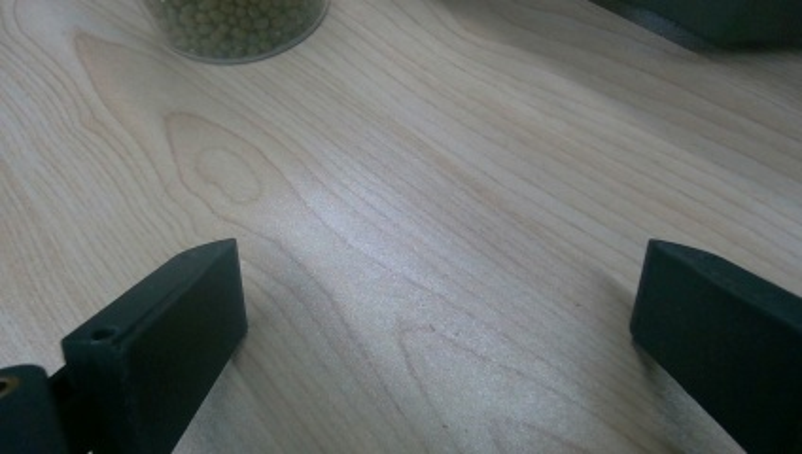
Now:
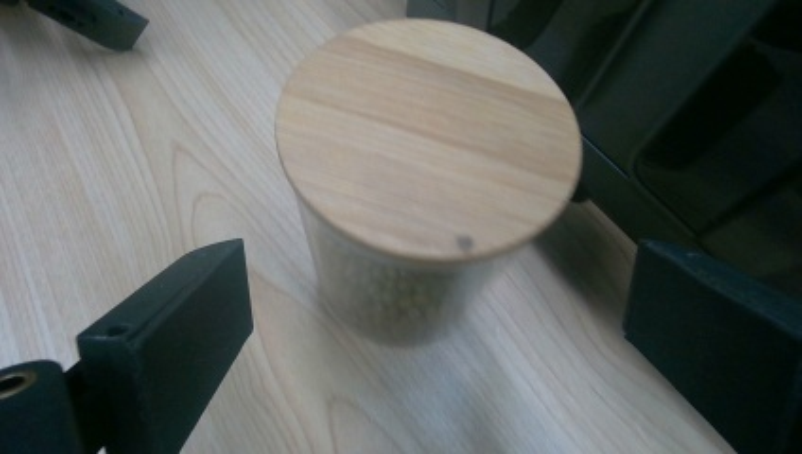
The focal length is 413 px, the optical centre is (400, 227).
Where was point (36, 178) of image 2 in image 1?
out of view
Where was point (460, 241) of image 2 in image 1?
out of view
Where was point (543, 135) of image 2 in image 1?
out of view
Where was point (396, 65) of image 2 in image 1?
out of view
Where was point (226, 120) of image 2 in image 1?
out of view
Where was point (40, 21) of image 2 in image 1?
out of view
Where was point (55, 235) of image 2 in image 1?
out of view
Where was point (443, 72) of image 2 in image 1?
out of view
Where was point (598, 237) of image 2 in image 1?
out of view
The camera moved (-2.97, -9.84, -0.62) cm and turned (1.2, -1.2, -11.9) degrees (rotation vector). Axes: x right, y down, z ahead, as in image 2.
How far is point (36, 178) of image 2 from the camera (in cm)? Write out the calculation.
Same point in image 1: out of view, so can't triangulate
Estimated depth ≈ 17.4 cm
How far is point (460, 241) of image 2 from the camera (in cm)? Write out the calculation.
Same point in image 1: out of view, so can't triangulate
Estimated depth ≈ 8.0 cm
